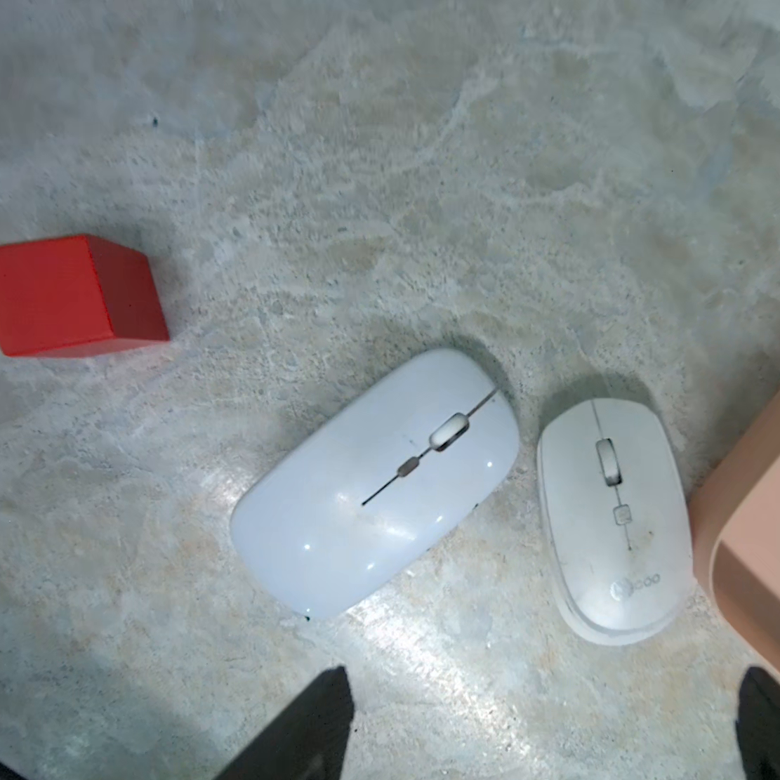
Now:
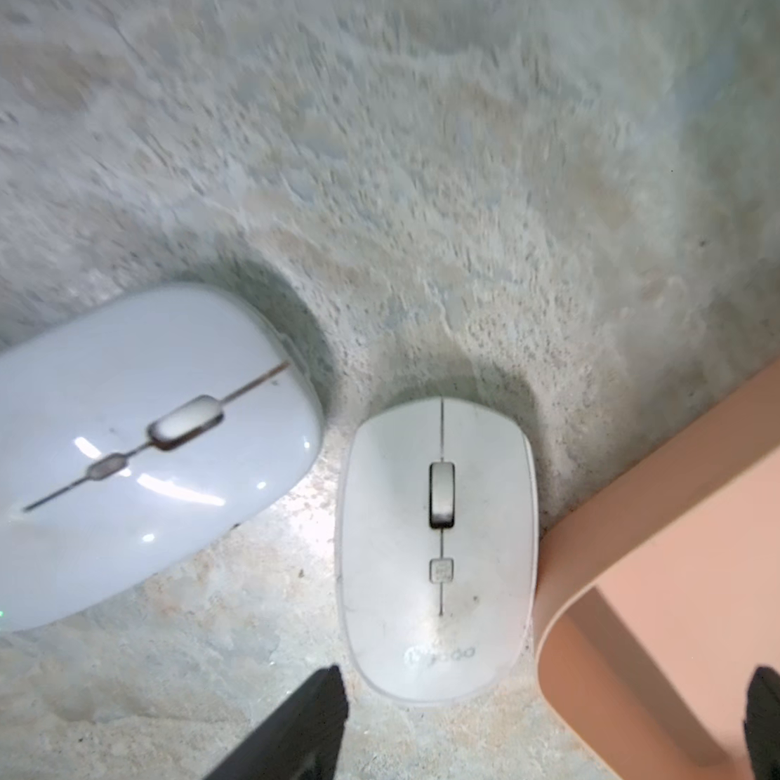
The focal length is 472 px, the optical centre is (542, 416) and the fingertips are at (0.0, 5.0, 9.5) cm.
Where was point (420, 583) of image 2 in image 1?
[610, 527]
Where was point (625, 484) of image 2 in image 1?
[737, 451]
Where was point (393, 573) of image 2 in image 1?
[589, 525]
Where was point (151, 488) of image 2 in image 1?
[432, 478]
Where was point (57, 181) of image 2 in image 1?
[356, 311]
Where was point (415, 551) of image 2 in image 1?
[601, 505]
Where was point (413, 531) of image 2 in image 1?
[596, 491]
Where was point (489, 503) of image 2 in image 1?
[641, 462]
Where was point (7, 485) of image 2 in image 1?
[350, 490]
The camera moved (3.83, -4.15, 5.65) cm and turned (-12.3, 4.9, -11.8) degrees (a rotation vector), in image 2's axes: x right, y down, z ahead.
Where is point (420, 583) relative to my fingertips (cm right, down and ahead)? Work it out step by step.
Match in image 1: (610, 527)
Lens distortion: small
Corrected for the turn = (610, 527) rotated by (12.3, -4.9, 11.8) degrees = (555, 431)
Shift in y = 431 − 583 = -152 px
Pixels from centre = 431 − 416 = 15 px
Depth = (focal length × move down − pixels from centre × move ahead) ÷ shift = (472 × (-4.15) − 15 × 5.65) ÷ (-152) = (-1958.8 − 84.75) ÷ (-152) = -2043.55 ÷ (-152) = 13.4 cm
Right of the camera ≈ -3.5 cm
Down from the camera ≈ 4.4 cm
From the fingertips = (right, down, depth) − fingertips = (-3.5, 4.4, 13.4) − (0.0, 5.0, 9.5) = (-3.5, -0.6, 3.9) cm
Between the fingers? no
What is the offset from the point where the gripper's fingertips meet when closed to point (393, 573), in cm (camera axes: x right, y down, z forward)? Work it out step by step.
Match in image 1: (589, 525)
Lens distortion: small
Corrected for the turn = (589, 525) rotated by (12.3, -4.9, 11.8) degrees = (536, 425)
Shift in y = 425 − 573 = -148 px
Pixels from centre = 425 − 416 = 9 px
Depth = (focal length × move down − pixels from centre × move ahead) ÷ shift = (472 × (-4.15) − 9 × 5.65) ÷ (-148) = (-1958.8 − 50.85) ÷ (-148) = -2009.65 ÷ (-148) = 13.6 cm
Right of the camera ≈ -4.3 cm
Down from the camera ≈ 4.2 cm
From the fingertips = (right, down, depth) − fingertips = (-4.3, 4.2, 13.6) − (0.0, 5.0, 9.5) = (-4.3, -0.8, 4.1) cm
Between the fingers? no
